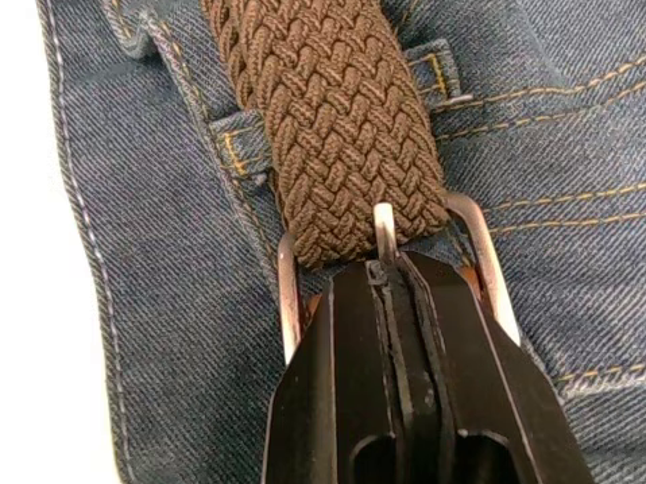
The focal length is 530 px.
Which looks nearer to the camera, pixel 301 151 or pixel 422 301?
pixel 422 301

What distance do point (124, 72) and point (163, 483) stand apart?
100 mm

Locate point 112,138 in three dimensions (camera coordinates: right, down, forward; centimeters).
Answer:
(-5.2, -2.6, 13.4)

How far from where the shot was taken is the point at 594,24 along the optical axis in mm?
128

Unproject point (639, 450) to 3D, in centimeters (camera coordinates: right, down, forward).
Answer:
(5.7, 3.8, 9.2)

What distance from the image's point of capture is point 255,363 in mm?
109

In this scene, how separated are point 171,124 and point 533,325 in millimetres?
94

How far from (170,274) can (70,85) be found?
0.06 meters

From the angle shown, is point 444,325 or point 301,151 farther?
point 301,151

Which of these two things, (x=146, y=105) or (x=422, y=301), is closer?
(x=422, y=301)

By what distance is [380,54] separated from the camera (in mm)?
98

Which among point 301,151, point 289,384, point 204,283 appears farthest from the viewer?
point 204,283

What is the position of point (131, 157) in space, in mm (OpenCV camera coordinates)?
(-46, -21, 132)

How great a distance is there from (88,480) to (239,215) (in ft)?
0.21

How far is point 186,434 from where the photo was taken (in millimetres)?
108

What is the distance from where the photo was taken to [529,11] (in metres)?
0.13

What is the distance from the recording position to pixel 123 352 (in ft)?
0.39

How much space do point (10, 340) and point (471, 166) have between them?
0.373 feet

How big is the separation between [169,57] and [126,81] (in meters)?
0.03

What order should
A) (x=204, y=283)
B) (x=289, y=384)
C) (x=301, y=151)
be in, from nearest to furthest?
(x=289, y=384), (x=301, y=151), (x=204, y=283)

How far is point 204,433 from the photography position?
0.11m

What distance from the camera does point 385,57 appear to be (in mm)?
98

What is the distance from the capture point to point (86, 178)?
132 millimetres
